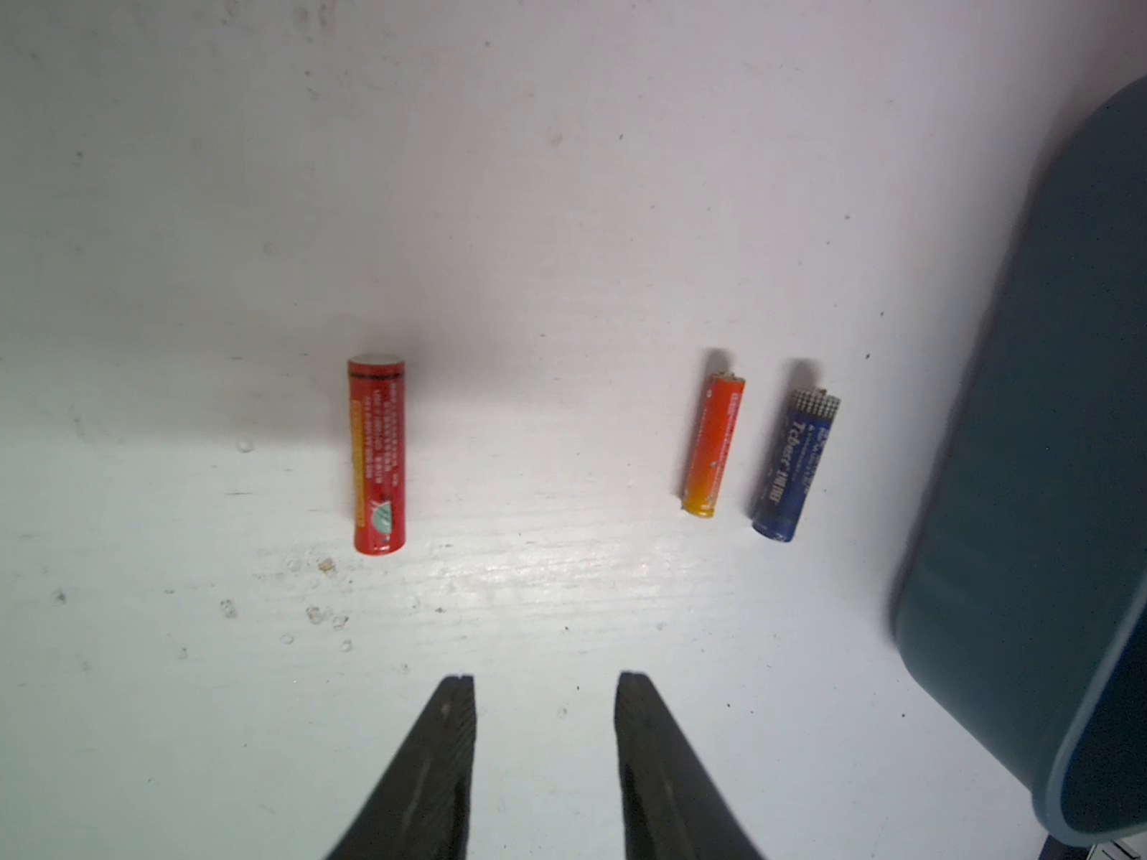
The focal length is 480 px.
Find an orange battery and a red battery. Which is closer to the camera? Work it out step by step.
Orange battery: pixel (714, 447), depth ≈ 14.8 cm
Red battery: pixel (376, 456), depth ≈ 12.3 cm
Comparison: 12.3 < 14.8
Closer to the camera: red battery
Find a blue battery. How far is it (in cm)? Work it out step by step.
Pixel: (796, 465)
Endpoints: (767, 537), (817, 388)
Span in the image = √((817 - 767)² + (537 - 388)²) = 157 px
Physical span ≈ 4.8 cm
Distance from the camera = focal length × physical span / span in the image = 480 × 4.8 / 157 = 14.7 cm
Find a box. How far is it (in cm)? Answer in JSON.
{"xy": [1120, 447], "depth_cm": 13.3}
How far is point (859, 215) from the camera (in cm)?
14.9
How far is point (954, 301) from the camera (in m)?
0.168
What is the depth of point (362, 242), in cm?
11.6
